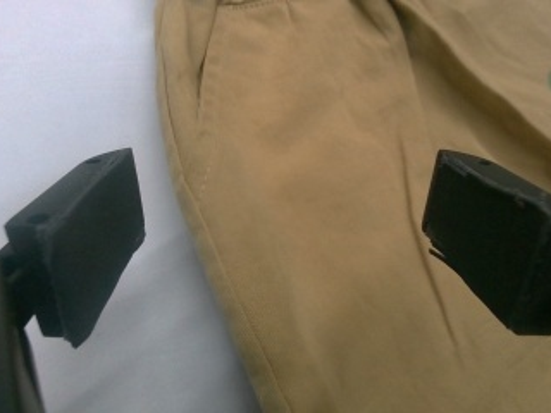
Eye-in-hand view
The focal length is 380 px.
Prompt: how far between the surface at (290,197) and the surface at (157,174)
A) 2.0 inches
B) 0.9 inches
Response: A)

Prompt: Estimate the true distance between the surface at (297,379) and the surface at (2,54).
A) 4.0 inches
B) 6.7 inches
C) 11.3 inches
D) 18.9 inches
Response: B)

Prompt: Which of the surface at (472,30) or the surface at (297,379) is the shorter distance from the camera?
A) the surface at (472,30)
B) the surface at (297,379)
Response: B)

